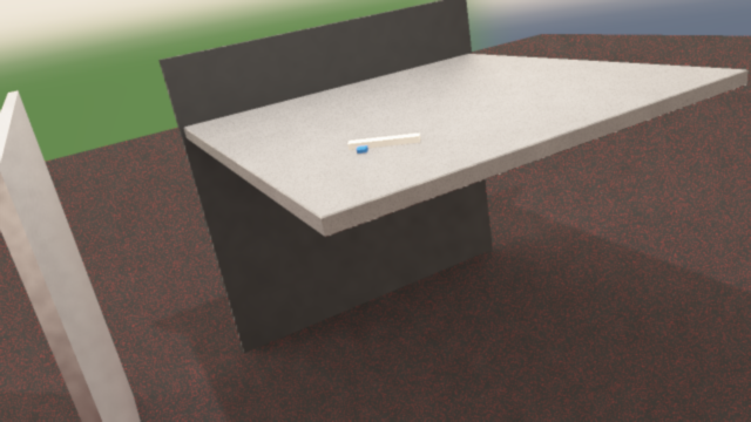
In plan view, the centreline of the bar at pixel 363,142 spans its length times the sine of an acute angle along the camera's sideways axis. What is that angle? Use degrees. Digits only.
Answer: 76
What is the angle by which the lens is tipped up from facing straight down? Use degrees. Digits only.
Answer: 69
